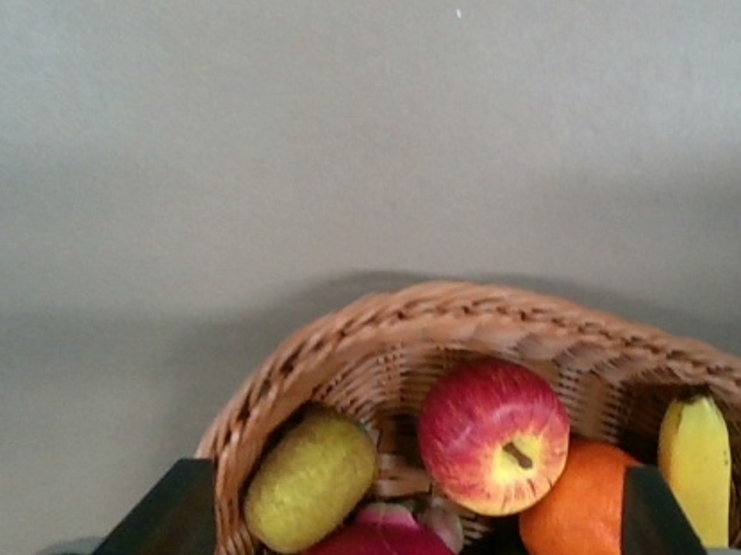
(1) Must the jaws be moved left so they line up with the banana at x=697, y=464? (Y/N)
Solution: N
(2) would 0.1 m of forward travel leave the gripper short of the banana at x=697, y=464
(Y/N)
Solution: Y
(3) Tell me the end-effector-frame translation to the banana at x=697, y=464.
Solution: You'd move 12.7 cm right, 6.4 cm down and 17.5 cm forward.
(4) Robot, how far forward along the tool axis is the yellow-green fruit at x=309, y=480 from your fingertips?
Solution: That'd be 13.7 cm.
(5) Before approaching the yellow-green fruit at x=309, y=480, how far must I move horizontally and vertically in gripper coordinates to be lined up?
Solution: It's 5.8 cm left and 5.5 cm down.
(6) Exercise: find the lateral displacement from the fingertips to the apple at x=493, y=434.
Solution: Roughly 2.4 cm right.
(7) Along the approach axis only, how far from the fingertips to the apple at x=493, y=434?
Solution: Still 14.2 cm.
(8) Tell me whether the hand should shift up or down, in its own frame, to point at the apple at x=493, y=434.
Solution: To aim directly at the apple at x=493, y=434, the end effector must shift, in its own frame, down.
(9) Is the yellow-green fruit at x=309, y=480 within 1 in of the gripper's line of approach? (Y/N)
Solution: N
